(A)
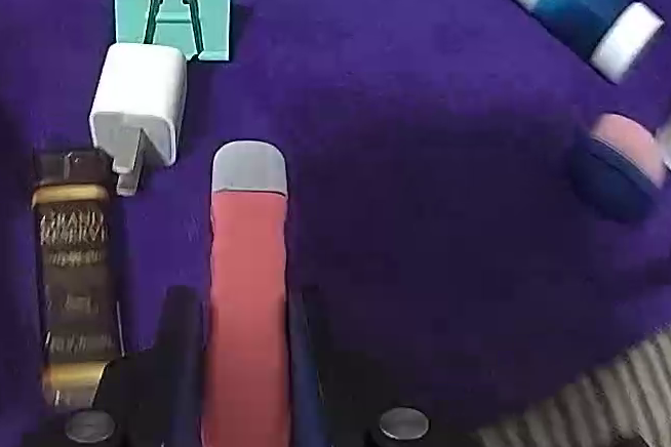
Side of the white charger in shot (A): left.
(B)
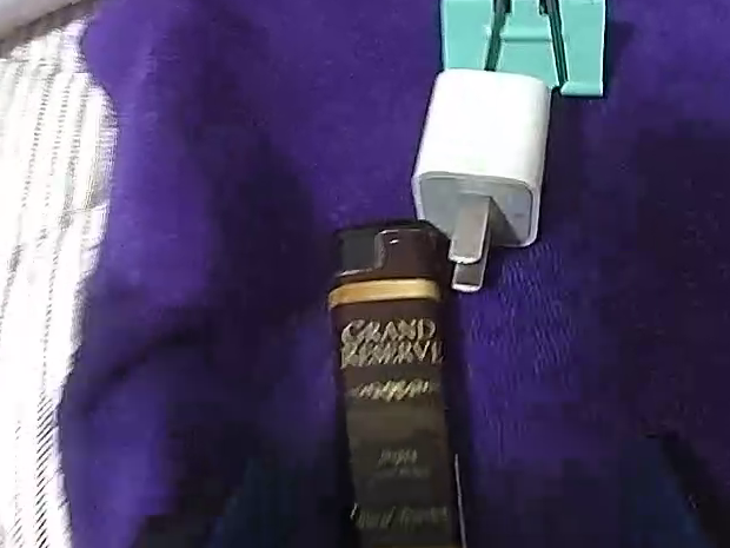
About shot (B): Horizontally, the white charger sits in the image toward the right.
